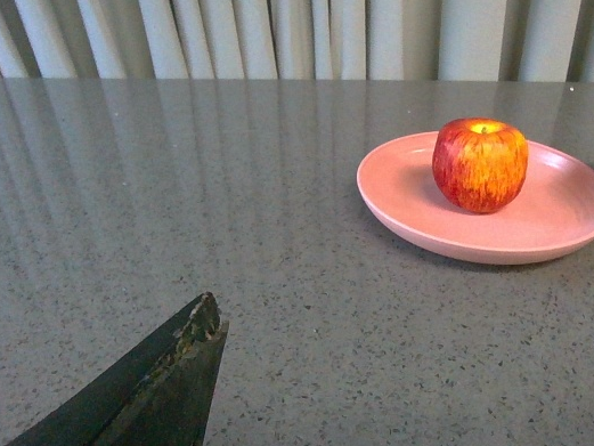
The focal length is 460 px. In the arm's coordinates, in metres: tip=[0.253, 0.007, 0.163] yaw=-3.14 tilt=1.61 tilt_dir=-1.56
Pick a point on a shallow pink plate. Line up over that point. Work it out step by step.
Shallow pink plate: pixel (562, 208)
Going straight down, the gripper lands: below the image
Gap right in the image ≈ 0.150 m
Gap up in the image ≈ 0.233 m
Image right, in the arm's axes = (cos(yaw), sin(yaw)) = (cos(-3.14), sin(-3.14)) = (-1.000, -0.002)
Image up, in the arm's axes = (-sin(yaw), cos(yaw)) = (0.002, -1.000)
Move = gap right * image right + gap up * image up = 0.150 * (-1.000, -0.002) + 0.233 * (0.002, -1.000) = (-0.150, -0.233) m
Target = tip + move = (0.253, 0.007) + (-0.150, -0.233) = (0.103, -0.226) m
Distance to move = sqrt((-0.150)^2 + (-0.233)^2) = 0.277 m
Lined up before moving (within 0.02 m)? 0.277 >= 0.02, so no
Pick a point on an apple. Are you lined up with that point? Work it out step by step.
Apple: pixel (481, 153)
Going straight down, the gripper lands: below the image
Gap right in the image ≈ 0.075 m
Gap up in the image ≈ 0.218 m
Image right, in the arm's axes = (cos(yaw), sin(yaw)) = (cos(-3.14), sin(-3.14)) = (-1.000, -0.002)
Image up, in the arm's axes = (-sin(yaw), cos(yaw)) = (0.002, -1.000)
Move = gap right * image right + gap up * image up = 0.075 * (-1.000, -0.002) + 0.218 * (0.002, -1.000) = (-0.075, -0.218) m
Target = tip + move = (0.253, 0.007) + (-0.075, -0.218) = (0.178, -0.211) m
Distance to move = sqrt((-0.075)^2 + (-0.218)^2) = 0.231 m
Lined up (within 0.02 m)? 0.231 >= 0.02, so no
